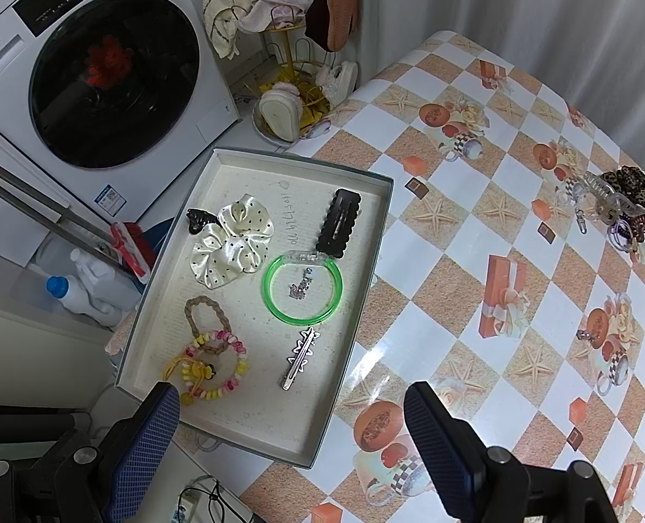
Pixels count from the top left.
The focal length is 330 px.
**Pixel <166, 474> or pixel <374, 252>, which one's closer? Tell me briefly.**
Closer: pixel <374, 252>

**Tell me the distance between pixel <26, 381> and pixel <166, 474>. Answer in millimetres. Tell me briefly.**
It comes to 485 mm.

**Distance of pixel <249, 252> from camera < 700 mm?**
yes

**Compared with pixel <521, 440>, is pixel <265, 63> farther from the camera?**
yes

